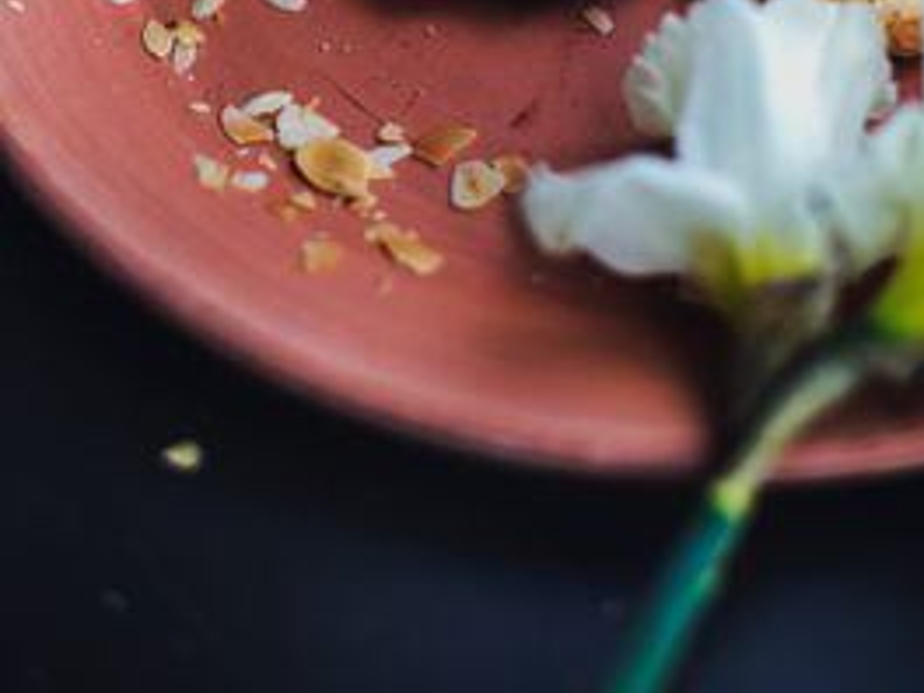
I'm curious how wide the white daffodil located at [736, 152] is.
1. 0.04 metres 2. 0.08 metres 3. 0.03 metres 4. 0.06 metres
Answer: 4.
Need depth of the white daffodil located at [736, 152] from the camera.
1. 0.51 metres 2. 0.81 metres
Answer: 1.
